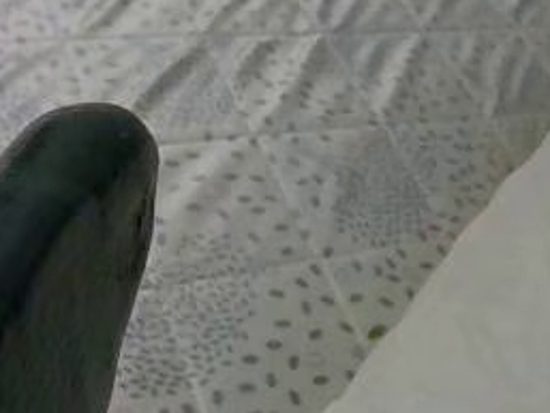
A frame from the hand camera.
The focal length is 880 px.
Farther one, pixel 533,219 or pixel 238,99? Reply in plain English. -> The more distant is pixel 238,99.
depth check: pixel 337,24 beyond pixel 26,150? -> yes
How much distance separates the camera from pixel 510,161? Reply in plain English. -> It's roughly 62.5 centimeters from the lens.
For pixel 112,1 and pixel 264,238, which is farther from the camera? Reply in plain English. -> Pixel 112,1 is farther.
In three-dimensional space, how far apart are pixel 238,99 and pixel 533,219? Reply in plain English. -> The distance is about 24.3 centimeters.
